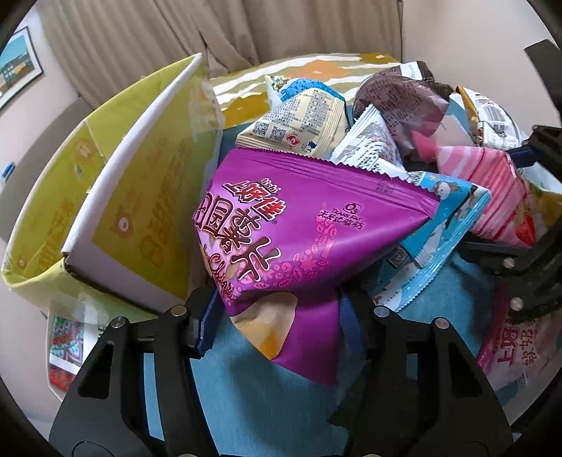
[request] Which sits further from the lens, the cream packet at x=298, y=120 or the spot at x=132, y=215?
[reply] the cream packet at x=298, y=120
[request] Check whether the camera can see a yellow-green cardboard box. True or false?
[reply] true
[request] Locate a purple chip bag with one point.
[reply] x=281, y=239
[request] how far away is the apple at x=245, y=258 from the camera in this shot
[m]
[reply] not in view
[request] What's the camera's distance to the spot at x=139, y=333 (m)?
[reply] 0.061 m
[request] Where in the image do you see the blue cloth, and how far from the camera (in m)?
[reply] x=246, y=394, 0.108 m
